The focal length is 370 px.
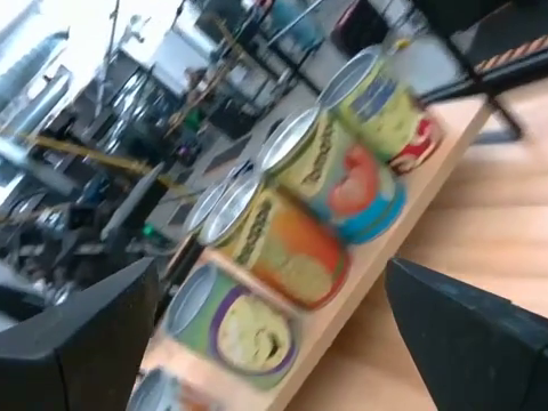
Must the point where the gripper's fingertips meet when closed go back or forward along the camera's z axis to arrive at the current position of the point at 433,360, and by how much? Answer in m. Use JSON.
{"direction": "back", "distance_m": 0.021}

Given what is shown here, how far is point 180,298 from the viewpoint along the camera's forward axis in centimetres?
29.4

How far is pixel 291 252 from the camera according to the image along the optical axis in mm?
264

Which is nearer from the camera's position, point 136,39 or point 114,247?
point 114,247

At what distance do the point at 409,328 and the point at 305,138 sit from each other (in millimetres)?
174

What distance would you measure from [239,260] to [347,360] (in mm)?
122

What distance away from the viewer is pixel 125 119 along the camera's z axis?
4.762 meters

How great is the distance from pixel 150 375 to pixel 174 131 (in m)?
5.458

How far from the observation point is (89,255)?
20.34 inches

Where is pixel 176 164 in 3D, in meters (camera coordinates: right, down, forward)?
(-1.567, -0.648, 5.778)

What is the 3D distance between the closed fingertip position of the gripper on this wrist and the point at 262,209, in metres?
0.148

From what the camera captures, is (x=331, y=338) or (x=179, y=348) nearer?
(x=331, y=338)

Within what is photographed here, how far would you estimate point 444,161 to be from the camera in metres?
0.290

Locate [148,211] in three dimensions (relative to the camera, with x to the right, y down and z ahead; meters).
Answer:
(-0.382, 0.019, 1.093)

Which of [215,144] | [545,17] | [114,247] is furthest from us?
[215,144]

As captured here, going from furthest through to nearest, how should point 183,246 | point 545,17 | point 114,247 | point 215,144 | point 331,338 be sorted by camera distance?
1. point 215,144
2. point 545,17
3. point 183,246
4. point 114,247
5. point 331,338

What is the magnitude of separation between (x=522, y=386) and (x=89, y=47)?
4.987 metres

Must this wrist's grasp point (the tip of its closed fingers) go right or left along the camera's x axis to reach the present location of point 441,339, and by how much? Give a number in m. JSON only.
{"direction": "right", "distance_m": 0.036}

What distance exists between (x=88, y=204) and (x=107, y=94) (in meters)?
4.677

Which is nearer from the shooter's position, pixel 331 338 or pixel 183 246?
pixel 331 338

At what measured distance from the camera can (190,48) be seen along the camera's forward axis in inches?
188.75

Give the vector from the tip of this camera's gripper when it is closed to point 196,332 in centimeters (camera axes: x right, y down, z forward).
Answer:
(-5.3, 6.7, 13.4)

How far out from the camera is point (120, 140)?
4.915 m

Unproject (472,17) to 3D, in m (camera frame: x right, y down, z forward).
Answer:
(1.215, -1.159, 2.364)

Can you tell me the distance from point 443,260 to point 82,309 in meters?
0.278

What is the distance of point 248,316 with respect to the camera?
0.841 feet

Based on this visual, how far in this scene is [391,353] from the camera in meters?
0.272
